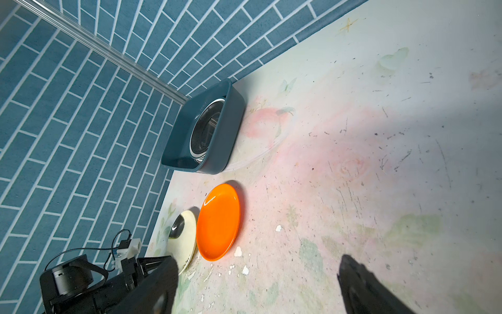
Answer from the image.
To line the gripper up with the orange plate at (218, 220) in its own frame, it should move 8 cm left and 20 cm down.
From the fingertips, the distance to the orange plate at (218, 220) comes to 33 cm.
